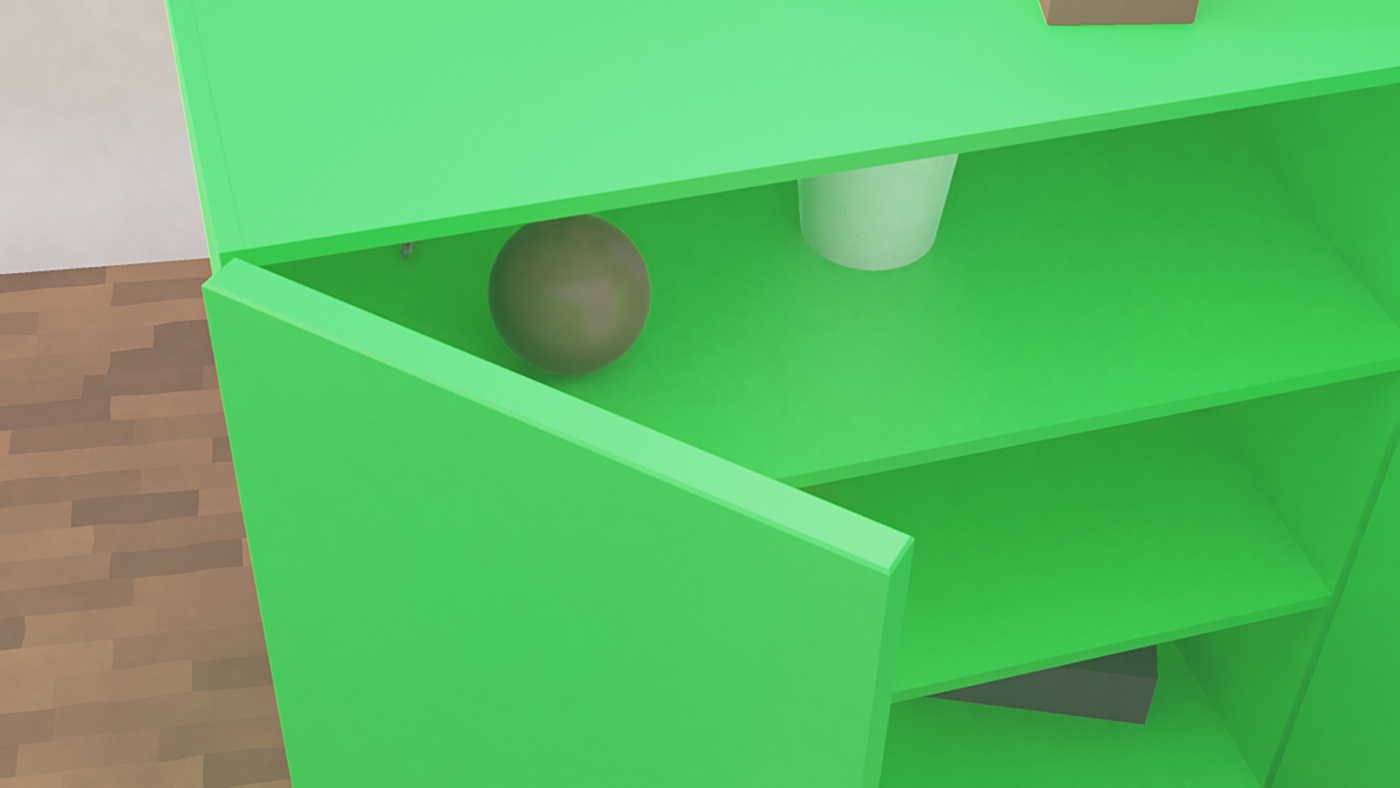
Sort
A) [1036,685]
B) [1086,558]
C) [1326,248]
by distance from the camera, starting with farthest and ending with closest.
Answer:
[1036,685], [1086,558], [1326,248]

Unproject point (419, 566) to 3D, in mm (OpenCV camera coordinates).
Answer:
(-79, 49, 581)

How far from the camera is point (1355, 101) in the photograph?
2.474 feet

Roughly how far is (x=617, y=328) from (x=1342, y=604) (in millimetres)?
339

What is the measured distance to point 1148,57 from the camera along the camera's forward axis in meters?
0.642

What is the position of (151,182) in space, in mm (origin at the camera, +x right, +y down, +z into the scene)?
(-337, -130, 1262)

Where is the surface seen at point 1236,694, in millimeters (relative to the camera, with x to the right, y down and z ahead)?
(244, 136, 932)

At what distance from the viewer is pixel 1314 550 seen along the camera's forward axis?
0.841 metres

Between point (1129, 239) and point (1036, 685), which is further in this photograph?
point (1036, 685)

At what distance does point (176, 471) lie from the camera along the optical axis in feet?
3.477

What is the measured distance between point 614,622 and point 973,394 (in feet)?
0.713

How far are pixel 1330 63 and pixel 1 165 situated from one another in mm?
858

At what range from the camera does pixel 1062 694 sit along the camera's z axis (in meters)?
0.943

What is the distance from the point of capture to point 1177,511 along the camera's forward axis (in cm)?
86.6

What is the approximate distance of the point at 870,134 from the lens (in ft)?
1.994

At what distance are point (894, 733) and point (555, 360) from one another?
1.076 ft

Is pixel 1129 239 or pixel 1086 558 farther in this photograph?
pixel 1086 558

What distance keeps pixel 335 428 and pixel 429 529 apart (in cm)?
3.8

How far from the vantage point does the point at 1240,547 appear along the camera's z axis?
33.53 inches

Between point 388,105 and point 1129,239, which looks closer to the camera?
point 388,105

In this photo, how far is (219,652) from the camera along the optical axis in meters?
0.974

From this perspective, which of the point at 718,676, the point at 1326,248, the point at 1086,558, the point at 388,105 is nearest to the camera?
the point at 718,676

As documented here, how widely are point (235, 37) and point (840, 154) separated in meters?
0.193
